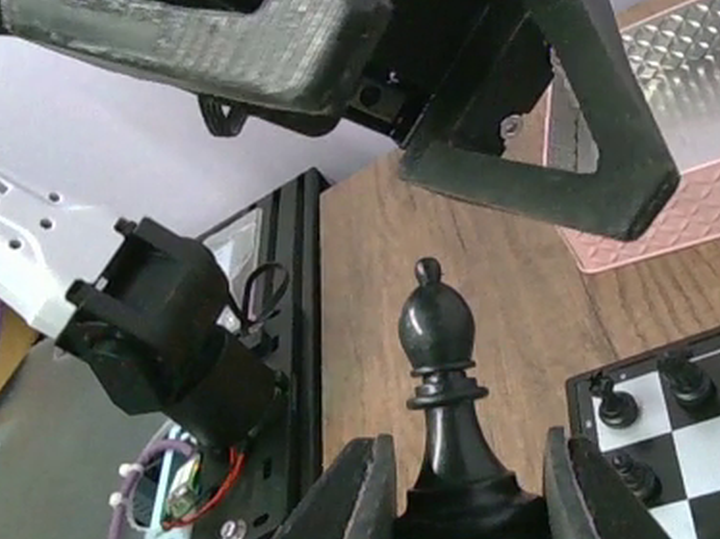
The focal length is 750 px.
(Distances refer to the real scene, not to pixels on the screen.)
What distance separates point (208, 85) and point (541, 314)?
35.1cm

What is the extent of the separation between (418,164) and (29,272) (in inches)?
11.71

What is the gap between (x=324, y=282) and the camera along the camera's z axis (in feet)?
1.943

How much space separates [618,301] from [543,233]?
0.292 feet

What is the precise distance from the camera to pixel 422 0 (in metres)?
0.170

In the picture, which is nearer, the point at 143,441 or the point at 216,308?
the point at 216,308

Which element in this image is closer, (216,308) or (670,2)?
(216,308)

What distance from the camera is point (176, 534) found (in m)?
0.491

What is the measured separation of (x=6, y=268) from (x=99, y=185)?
37.0 centimetres

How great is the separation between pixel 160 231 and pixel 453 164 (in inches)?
12.38

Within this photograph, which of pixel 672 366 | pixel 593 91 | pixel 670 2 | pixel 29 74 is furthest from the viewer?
pixel 29 74

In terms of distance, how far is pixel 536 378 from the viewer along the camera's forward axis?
15.68 inches

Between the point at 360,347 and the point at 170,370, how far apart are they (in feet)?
0.414

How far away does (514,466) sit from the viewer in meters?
0.369

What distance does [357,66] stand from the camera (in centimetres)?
8.8

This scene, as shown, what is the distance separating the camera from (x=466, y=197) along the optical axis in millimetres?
158

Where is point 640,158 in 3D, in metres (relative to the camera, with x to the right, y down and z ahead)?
(0.047, -0.019, 0.121)

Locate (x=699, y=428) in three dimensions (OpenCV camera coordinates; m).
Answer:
(0.141, 0.067, 0.303)

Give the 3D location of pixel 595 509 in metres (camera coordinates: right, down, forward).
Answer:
(0.022, 0.023, 0.070)

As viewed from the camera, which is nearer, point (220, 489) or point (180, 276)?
point (180, 276)

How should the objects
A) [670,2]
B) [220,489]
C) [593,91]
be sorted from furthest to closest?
[670,2], [220,489], [593,91]

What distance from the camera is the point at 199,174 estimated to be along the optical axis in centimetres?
75.9

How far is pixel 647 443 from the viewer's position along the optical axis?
0.314m
